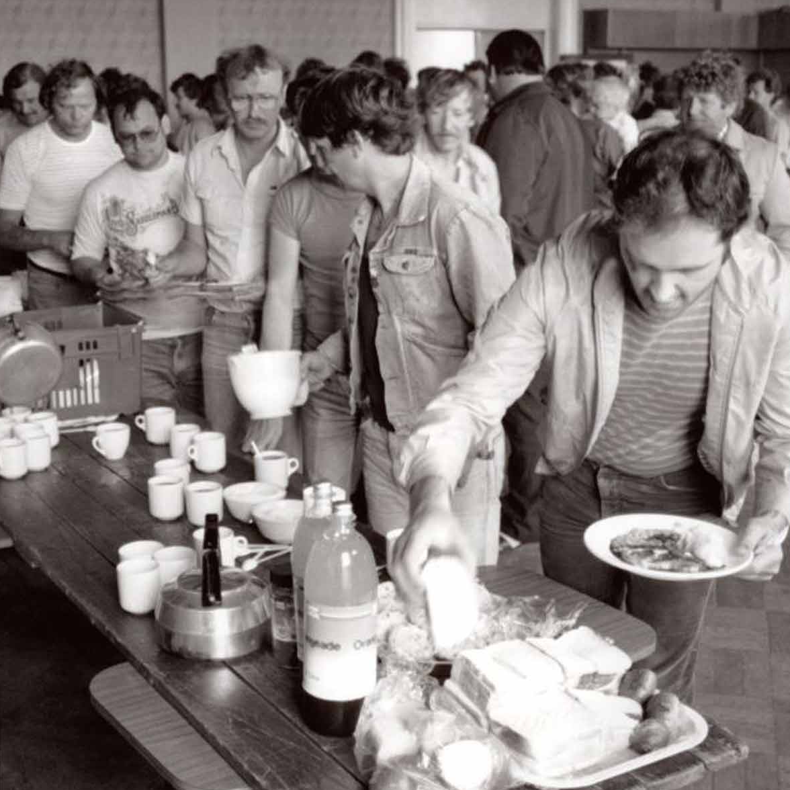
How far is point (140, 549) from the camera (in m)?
2.162
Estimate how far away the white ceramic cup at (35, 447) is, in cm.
277.9
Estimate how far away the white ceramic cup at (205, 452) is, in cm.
266.4
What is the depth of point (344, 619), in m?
1.597
